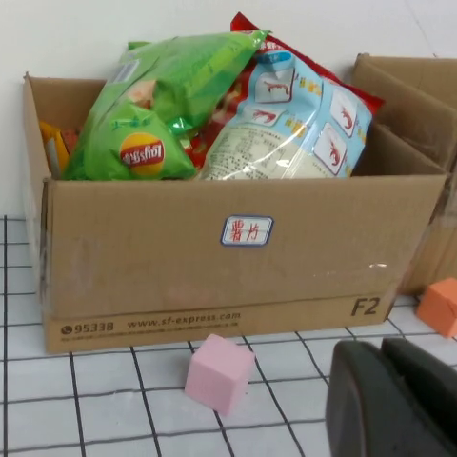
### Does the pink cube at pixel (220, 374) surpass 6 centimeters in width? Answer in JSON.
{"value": false}

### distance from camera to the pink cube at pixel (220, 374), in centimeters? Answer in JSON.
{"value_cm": 39.6}

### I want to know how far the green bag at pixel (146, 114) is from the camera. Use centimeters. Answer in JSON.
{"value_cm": 39.5}

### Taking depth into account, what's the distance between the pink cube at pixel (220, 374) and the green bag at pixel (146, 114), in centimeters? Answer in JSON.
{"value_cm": 18.6}

